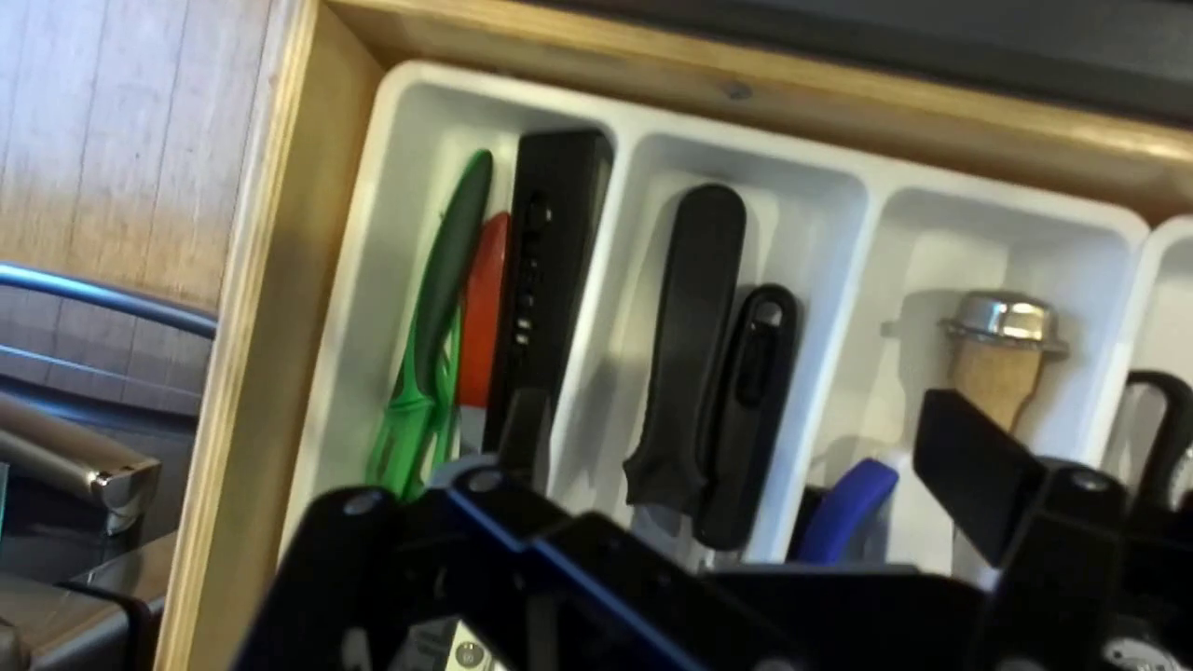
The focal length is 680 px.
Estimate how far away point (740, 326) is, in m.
0.280
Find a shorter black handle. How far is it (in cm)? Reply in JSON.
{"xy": [760, 362], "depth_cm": 27.8}
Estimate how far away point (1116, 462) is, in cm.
27.0
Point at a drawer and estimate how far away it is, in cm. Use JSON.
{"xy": [1107, 159], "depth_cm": 21.3}
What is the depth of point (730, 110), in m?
0.241
